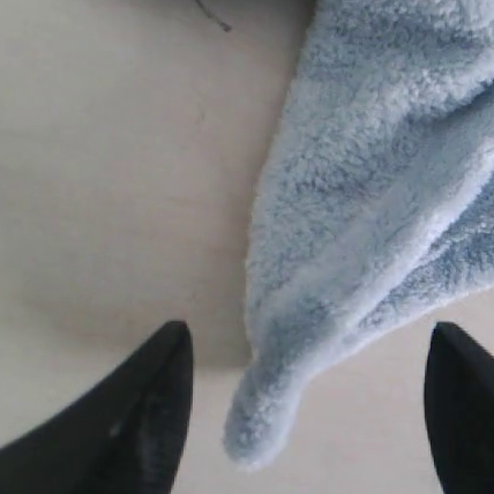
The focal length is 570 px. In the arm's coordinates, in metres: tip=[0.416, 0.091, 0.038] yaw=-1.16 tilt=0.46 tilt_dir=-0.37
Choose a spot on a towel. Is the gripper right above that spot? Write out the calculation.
Towel: pixel (432, 53)
Spot straight below the gripper: (261, 319)
Offset right in the picture ~ 0.036 m
Offset up in the picture ~ 0.072 m
Picture right, in the arm's axes = (cos(yaw), sin(yaw)) = (cos(-1.16), sin(-1.16)) = (0.399, -0.917)
Picture up, in the arm's axes = (-sin(yaw), cos(yaw)) = (0.917, 0.399)
Move = offset right * picture right + offset up * picture up = 0.036 * (0.399, -0.917) + 0.072 * (0.917, 0.399) = (0.080, -0.004) m
Goal = tip + move = (0.416, 0.091) + (0.080, -0.004) = (0.496, 0.087) m
Distance to move = sqrt(0.080**2 + (-0.004)**2) = 0.080 m
Lined up (within 0.02 m)? 0.080 >= 0.02, so no
